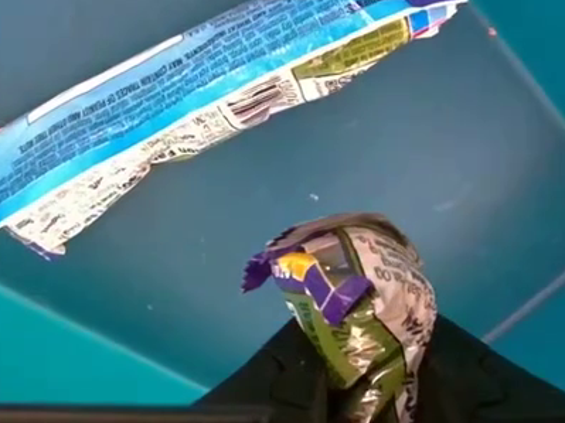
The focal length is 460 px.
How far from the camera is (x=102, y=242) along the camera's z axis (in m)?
0.157

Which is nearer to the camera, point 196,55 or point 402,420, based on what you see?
point 402,420

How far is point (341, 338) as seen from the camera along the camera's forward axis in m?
0.071

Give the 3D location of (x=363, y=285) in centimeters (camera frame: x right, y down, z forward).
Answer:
(1.3, 1.2, 7.1)

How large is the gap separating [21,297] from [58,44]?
87 millimetres

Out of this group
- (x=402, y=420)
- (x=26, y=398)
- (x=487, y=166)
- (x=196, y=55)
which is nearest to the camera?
(x=402, y=420)

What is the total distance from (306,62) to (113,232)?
0.300ft

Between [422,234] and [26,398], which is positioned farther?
[422,234]

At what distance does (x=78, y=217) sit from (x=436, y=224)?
119mm

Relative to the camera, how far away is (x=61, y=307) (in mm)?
166

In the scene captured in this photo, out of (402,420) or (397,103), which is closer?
(402,420)

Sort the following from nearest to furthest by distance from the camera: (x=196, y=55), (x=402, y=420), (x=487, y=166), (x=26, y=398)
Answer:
(x=402, y=420)
(x=196, y=55)
(x=26, y=398)
(x=487, y=166)

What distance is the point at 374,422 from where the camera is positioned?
0.243 feet

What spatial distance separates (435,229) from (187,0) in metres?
0.112

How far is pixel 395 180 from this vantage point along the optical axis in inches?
6.23

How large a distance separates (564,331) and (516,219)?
1.82 inches

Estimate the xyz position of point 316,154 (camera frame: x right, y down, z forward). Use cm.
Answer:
(1.1, -1.9, 15.2)

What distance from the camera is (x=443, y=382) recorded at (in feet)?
0.201

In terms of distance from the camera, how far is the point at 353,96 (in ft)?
0.474

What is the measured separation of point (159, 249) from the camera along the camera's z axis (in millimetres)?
161

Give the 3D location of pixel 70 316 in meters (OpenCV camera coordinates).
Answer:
(-0.077, 0.038, 0.167)

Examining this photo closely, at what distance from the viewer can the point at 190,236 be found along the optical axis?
0.160m

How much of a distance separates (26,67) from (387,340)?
12.3 cm
